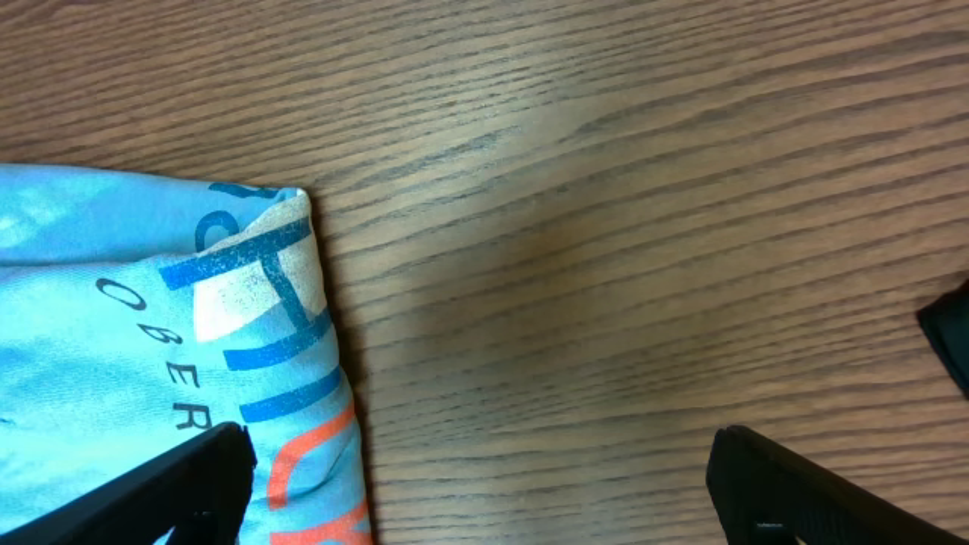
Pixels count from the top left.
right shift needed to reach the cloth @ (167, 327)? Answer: no
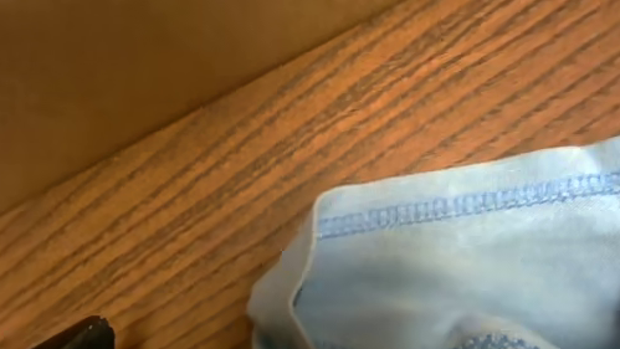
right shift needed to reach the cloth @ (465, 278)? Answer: yes
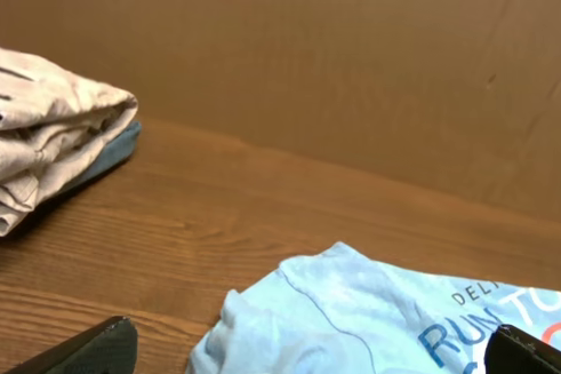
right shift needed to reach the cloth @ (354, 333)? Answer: yes
